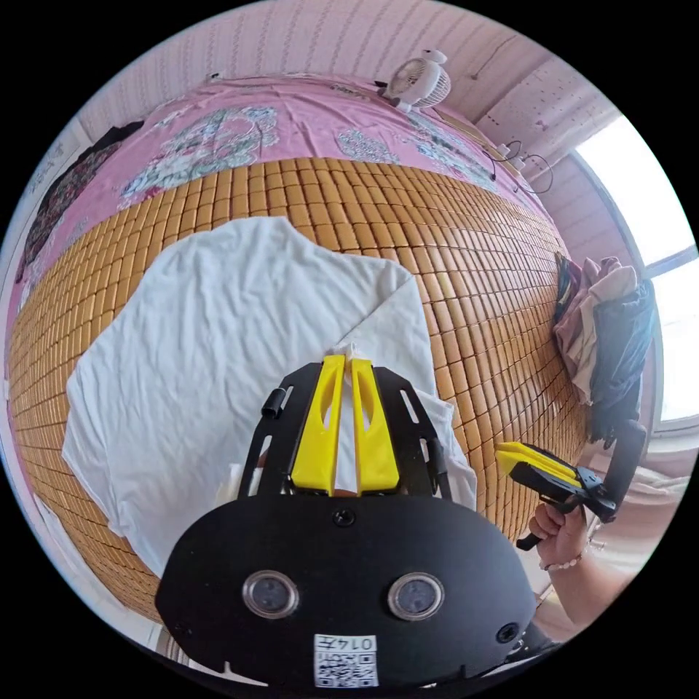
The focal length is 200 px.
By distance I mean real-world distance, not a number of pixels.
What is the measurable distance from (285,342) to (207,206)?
230 mm

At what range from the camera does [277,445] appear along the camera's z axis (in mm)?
69

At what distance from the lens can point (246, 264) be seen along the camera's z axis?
18.8 cm

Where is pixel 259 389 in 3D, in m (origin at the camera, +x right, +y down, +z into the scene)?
(-0.089, 0.032, 0.186)

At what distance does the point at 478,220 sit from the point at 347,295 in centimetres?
35.8

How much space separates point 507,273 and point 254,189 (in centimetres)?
46.3

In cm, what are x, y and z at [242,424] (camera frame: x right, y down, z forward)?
(-10.5, 6.5, 17.6)

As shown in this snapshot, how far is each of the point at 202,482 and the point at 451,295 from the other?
379 mm

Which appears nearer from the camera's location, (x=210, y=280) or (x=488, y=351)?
(x=210, y=280)

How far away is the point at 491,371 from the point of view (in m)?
0.265

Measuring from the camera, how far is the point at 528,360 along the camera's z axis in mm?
300

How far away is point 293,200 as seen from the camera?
8.67 inches

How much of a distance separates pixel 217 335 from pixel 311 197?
0.216m

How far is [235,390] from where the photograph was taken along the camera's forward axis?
0.588ft

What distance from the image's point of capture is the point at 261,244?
19.0cm

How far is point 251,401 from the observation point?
0.182m

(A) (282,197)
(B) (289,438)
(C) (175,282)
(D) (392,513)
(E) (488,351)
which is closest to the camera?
(D) (392,513)

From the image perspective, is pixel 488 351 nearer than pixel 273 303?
No

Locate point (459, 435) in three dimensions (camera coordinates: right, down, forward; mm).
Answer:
(141, 102, 234)

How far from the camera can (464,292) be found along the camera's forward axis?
270 millimetres

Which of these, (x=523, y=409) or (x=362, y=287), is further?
(x=523, y=409)

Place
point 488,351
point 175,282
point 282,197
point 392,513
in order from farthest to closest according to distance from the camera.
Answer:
point 488,351 → point 282,197 → point 175,282 → point 392,513

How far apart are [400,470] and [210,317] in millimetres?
211
